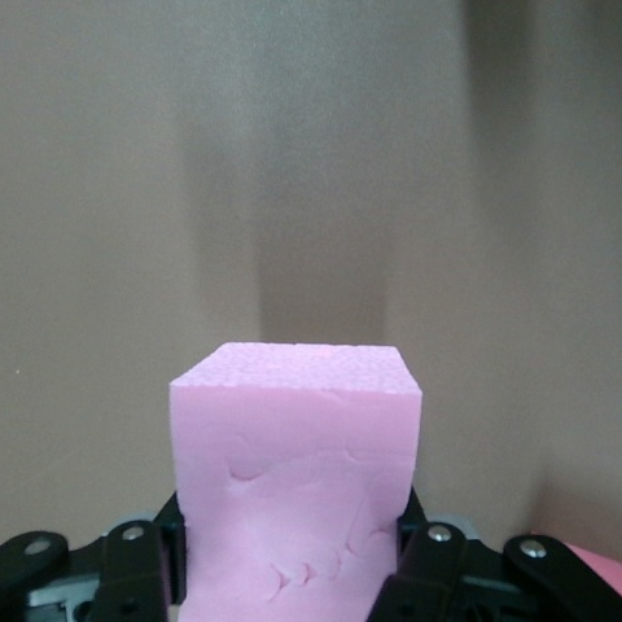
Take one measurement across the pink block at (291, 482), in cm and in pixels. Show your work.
Actual size ≈ 5.7 cm
Endpoints: (176, 482), (410, 482)
Apparent size = 410 − 176 = 234 px
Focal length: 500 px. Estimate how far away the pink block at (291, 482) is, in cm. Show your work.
Distance from the camera = focal length × actual size ÷ apparent size = 500 × 5.7 ÷ 234 = 12.2 cm
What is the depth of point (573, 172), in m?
0.232
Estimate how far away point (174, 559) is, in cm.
12.2
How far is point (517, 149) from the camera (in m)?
0.232
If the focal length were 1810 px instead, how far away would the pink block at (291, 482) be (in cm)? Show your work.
Distance from the camera = focal length × actual size ÷ apparent size = 1810 × 5.7 ÷ 234 = 44.1 cm
